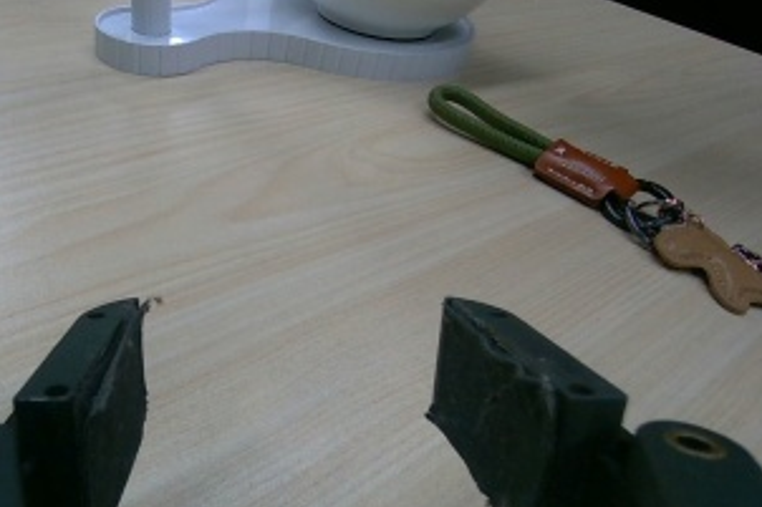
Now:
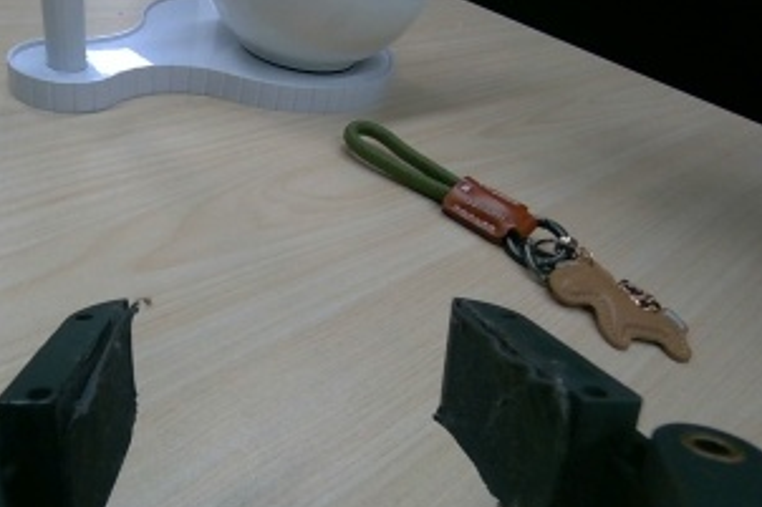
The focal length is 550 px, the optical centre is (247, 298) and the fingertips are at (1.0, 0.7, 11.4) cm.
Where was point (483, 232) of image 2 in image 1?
[578, 195]
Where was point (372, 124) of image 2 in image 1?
[457, 89]
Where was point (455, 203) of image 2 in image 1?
[548, 165]
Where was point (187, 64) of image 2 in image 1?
[268, 30]
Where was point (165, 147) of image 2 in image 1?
[249, 108]
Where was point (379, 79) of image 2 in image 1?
[461, 47]
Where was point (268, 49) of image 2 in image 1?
[347, 15]
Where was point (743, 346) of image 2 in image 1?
out of view
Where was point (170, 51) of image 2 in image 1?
[251, 18]
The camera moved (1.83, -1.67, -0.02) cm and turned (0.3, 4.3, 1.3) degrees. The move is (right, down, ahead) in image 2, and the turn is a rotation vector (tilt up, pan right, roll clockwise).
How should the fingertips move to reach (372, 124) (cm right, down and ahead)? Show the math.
In image 1: (457, 89)
Lens distortion: small
Corrected for the turn = (457, 89) rotated by (-0.3, -4.3, -1.3) degrees = (406, 93)
Shift in x = 406 - 372 = 34 px
Pixels from centre = 406 - 247 = 159 px
Depth = (focal length * move right - pixels from centre * move ahead) / shift = (550 * 1.83 - 159 * (-0.02)) / 34 = (1006.5 - (-3.18)) / 34 = 1009.68 / 34 = 29.7 cm
Right of the camera = (x - centre x) * depth / focal length = (372 - 247) * 29.7 / 550 = 6.8 cm
Down from the camera = (y - centre y) * depth / focal length = (124 - 298) * 29.7 / 550 = -9.4 cm
From the fingertips = (right, down, depth) - fingertips = (6.8, -9.4, 29.7) - (1.0, 0.7, 11.4) = (5.8, -10.1, 18.3) cm
Between the fingers? no
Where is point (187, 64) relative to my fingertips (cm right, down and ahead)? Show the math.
In image 1: (268, 30)
Lens distortion: small
Corrected for the turn = (268, 30) rotated by (-0.3, -4.3, -1.3) degrees = (221, 34)
Shift in x = 221 - 187 = 34 px
Pixels from centre = 221 - 247 = -26 px
Depth = (focal length * move right - pixels from centre * move ahead) / shift = (550 * 1.83 - (-26) * (-0.02)) / 34 = (1006.5 - 0.52) / 34 = 1005.98 / 34 = 29.6 cm
Right of the camera = (x - centre x) * depth / focal length = (187 - 247) * 29.6 / 550 = -3.2 cm
Down from the camera = (y - centre y) * depth / focal length = (64 - 298) * 29.6 / 550 = -12.6 cm
From the fingertips = (right, down, depth) - fingertips = (-3.2, -12.6, 29.6) - (1.0, 0.7, 11.4) = (-4.2, -13.3, 18.2) cm
Between the fingers? no
